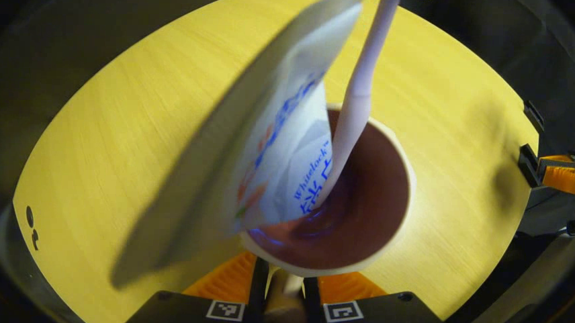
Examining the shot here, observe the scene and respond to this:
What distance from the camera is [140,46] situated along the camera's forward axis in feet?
0.955

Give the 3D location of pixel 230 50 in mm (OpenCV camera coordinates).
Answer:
(-88, -190, 278)

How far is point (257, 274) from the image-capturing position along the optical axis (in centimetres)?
10.3

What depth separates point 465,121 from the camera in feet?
0.758

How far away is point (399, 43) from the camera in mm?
288

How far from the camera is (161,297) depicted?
0.064 meters

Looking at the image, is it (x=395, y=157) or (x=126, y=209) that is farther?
(x=126, y=209)

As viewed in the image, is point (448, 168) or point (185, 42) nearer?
point (448, 168)

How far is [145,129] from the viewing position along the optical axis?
0.242 metres

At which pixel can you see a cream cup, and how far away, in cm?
[395, 212], 8.8 cm

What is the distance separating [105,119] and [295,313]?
1.244ft

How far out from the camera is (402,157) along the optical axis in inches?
3.51

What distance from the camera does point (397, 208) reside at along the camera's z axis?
88 millimetres

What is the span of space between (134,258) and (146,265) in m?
0.022

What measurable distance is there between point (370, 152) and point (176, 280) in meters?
0.231

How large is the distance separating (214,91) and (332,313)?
0.914 ft

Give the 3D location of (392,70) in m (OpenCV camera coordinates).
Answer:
(0.158, -0.154, 0.268)

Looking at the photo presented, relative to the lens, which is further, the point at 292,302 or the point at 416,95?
the point at 416,95

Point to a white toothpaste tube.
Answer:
(288, 155)

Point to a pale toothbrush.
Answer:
[369, 68]
